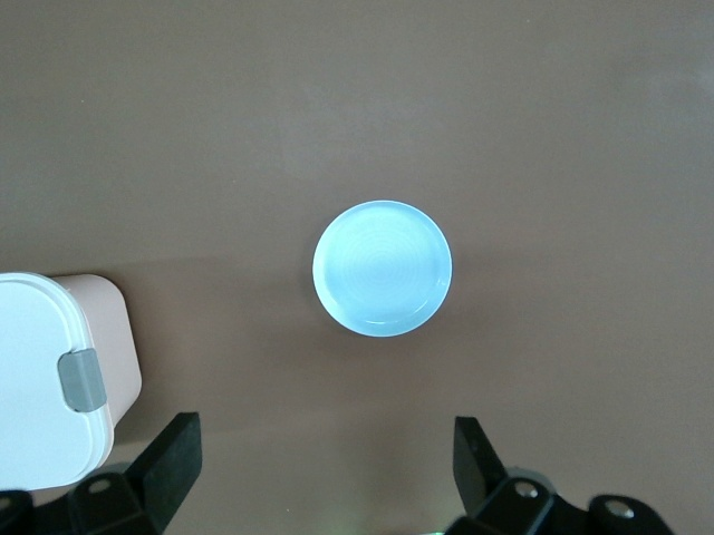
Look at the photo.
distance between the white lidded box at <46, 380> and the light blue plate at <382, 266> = 40.0 cm
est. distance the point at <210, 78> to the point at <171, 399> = 44.1 cm
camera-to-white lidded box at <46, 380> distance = 44.0 cm
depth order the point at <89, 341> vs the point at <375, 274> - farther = the point at <375, 274>
